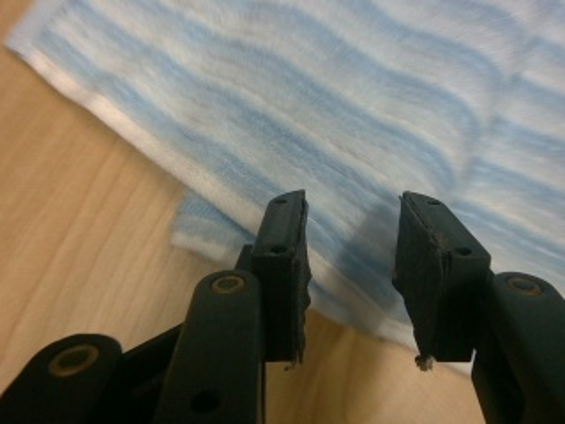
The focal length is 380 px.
Prompt: I'd like the distance from the camera to the spot at pixel (334, 202).
a) 0.139 m
b) 0.242 m
Response: a

Prompt: what depth is the spot at pixel (308, 165) at
a) 0.095 m
b) 0.142 m
Response: b

Prompt: What's farther from the viewpoint: the spot at pixel (519, 182) or the spot at pixel (113, 145)?
a) the spot at pixel (519, 182)
b) the spot at pixel (113, 145)
Response: b

Prompt: 0.1 m — is the spot at pixel (362, 386) closer than that to the camera?
a) Yes
b) No
Response: b

